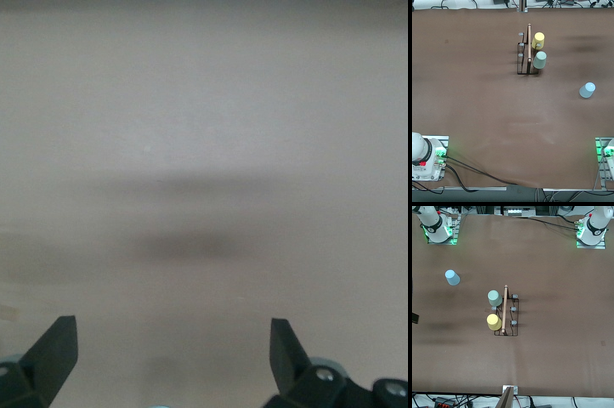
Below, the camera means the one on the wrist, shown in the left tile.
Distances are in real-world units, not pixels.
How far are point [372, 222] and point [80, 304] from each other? 17.9 inches
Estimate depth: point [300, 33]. 17.7 inches
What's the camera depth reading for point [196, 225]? 18.9 inches
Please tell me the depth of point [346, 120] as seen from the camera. 18.4 inches
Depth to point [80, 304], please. 19.4 inches
